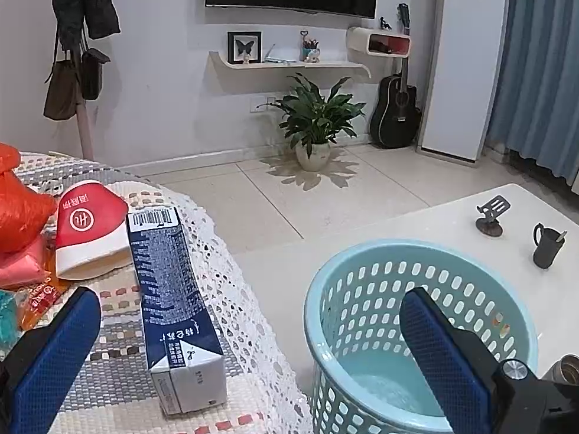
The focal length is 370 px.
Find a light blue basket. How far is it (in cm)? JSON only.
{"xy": [374, 380], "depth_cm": 49.0}
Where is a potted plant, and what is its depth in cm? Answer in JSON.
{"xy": [316, 122], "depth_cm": 187.3}
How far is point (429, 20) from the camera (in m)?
2.298
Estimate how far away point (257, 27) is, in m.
1.870
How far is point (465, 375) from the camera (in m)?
0.062
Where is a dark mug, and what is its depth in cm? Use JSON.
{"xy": [547, 246], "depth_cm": 73.8}
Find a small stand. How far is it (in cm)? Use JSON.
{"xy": [491, 217], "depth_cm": 89.9}
